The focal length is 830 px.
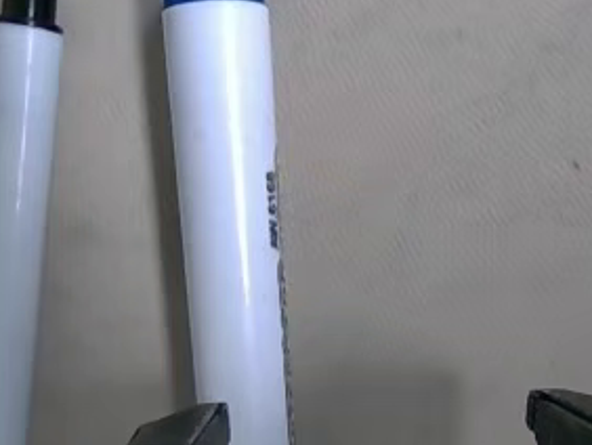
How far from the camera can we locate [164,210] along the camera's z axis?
120 mm

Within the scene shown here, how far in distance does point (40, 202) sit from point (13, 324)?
1.8cm

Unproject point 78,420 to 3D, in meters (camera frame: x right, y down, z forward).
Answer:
(-0.033, 0.030, 0.122)

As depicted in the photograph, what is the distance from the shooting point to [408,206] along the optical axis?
117 mm

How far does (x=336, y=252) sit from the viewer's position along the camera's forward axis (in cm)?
11.8

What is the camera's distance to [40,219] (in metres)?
0.12

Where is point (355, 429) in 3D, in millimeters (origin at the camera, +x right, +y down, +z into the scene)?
(9, 31, 120)

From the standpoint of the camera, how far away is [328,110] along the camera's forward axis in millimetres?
116

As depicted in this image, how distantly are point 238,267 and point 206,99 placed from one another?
0.075 ft

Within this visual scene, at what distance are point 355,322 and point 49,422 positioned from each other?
0.05m

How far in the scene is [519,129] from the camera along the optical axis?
0.381 feet

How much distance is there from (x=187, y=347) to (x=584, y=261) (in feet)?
0.19

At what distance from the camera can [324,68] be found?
116mm

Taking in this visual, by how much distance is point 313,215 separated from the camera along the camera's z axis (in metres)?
0.12

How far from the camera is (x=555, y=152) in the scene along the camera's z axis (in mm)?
116

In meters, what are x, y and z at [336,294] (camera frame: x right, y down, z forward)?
(0.006, 0.011, 0.118)

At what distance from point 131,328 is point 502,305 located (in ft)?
0.18

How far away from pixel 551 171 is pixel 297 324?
0.04 m
